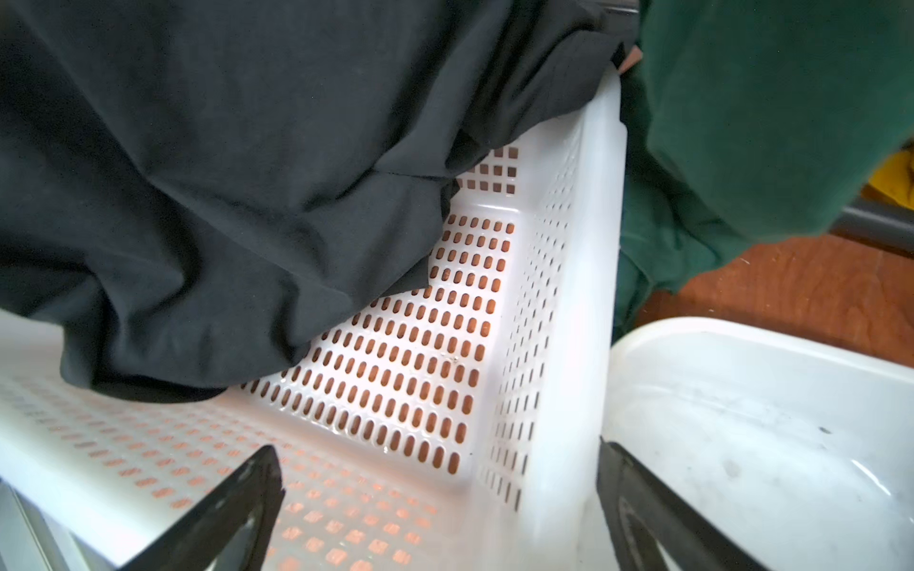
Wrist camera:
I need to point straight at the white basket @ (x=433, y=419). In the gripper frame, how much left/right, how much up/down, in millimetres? 6 mm left, 81 mm down
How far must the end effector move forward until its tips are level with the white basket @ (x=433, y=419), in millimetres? 87 mm
